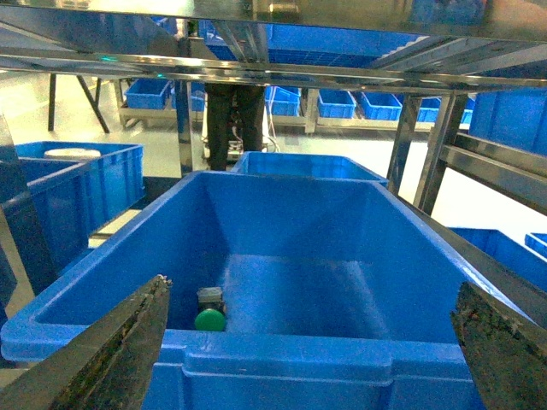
Behind point (508, 321), at a greater camera distance, sits point (247, 380), by 5.2 inches.
distance from the green button seen at (209, 319) to point (92, 144) is roughly 32.6 inches
Taking depth into account, point (30, 294) and point (330, 300) are 16.1 inches apart.
In the real scene, point (247, 380) and point (508, 321) are separated by 6.6 inches, point to point.
From the look of it, the green button seen at (209, 319) is 18.3 inches from the camera.
